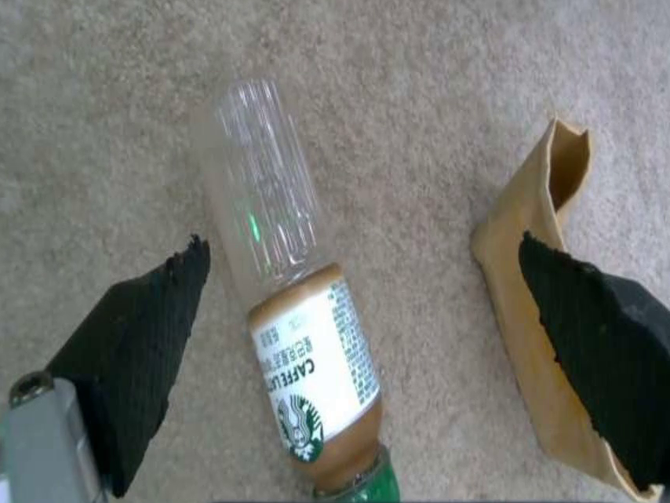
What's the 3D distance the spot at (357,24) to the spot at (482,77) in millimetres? ~116 mm
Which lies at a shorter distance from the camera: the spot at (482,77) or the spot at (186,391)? The spot at (186,391)
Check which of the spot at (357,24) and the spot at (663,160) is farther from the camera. The spot at (663,160)
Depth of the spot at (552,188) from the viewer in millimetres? ~251 mm
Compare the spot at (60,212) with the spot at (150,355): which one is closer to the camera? The spot at (150,355)
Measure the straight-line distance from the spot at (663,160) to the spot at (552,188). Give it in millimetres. ~262 mm
